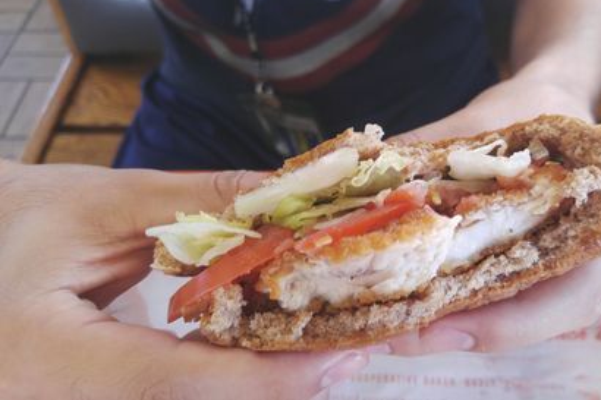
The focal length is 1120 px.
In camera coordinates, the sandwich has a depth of 27.3 centimetres.
